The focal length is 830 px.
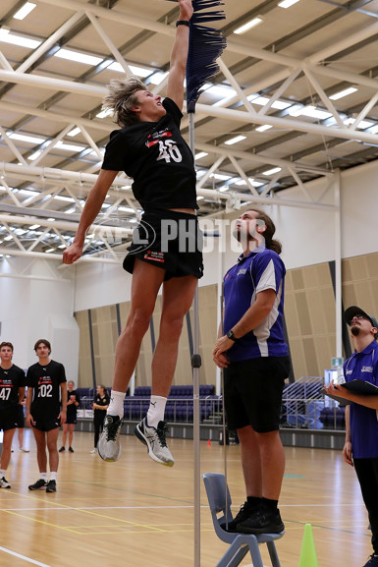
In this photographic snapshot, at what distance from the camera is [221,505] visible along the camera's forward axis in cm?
562

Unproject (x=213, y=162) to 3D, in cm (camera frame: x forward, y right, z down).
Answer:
(2795, 83, -409)

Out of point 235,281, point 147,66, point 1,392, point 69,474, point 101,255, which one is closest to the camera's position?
point 235,281

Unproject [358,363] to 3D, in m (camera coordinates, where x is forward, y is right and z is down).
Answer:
(6.93, 1.40, 0.65)

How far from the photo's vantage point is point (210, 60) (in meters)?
4.88

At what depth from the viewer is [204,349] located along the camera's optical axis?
110 feet

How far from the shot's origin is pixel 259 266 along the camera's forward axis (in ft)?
17.3

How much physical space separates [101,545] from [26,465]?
31.1 ft

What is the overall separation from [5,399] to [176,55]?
8.69 metres

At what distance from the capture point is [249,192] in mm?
31515

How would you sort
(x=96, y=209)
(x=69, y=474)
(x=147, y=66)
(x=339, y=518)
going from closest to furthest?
(x=96, y=209) → (x=339, y=518) → (x=69, y=474) → (x=147, y=66)

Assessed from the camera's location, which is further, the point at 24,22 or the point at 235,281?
the point at 24,22

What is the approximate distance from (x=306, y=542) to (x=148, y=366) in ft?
106

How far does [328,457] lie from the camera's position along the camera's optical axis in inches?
860

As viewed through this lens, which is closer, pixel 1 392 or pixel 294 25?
pixel 1 392

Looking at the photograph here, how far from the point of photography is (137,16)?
16.9m

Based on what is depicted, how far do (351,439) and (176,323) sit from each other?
340 cm

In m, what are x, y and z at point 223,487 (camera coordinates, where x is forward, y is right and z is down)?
(5.67, 0.23, 1.37)

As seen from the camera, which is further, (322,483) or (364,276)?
(364,276)

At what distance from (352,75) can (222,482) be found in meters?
15.7

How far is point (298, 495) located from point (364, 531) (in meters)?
3.41

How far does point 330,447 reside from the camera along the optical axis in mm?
25025

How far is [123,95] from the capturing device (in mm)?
4051
